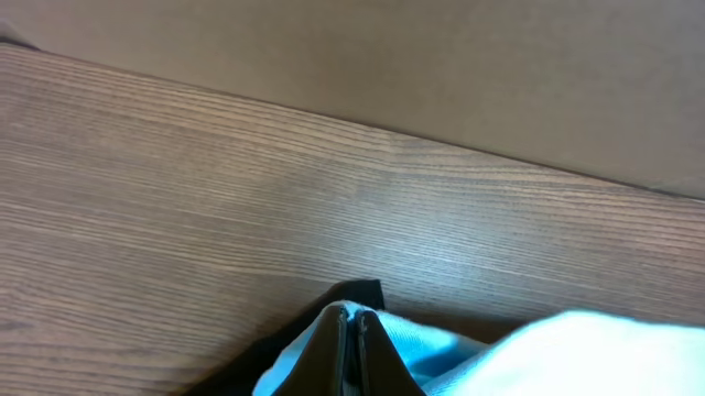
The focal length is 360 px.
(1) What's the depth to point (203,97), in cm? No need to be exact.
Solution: Roughly 37 cm.
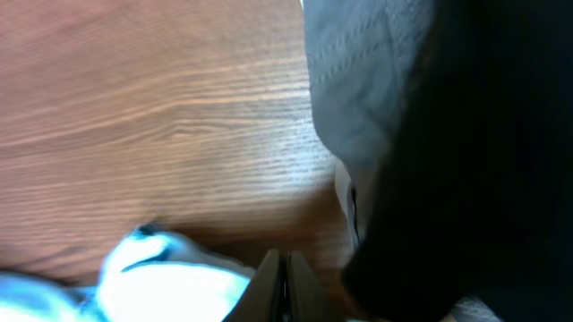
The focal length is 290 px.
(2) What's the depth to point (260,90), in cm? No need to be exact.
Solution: Roughly 20 cm.
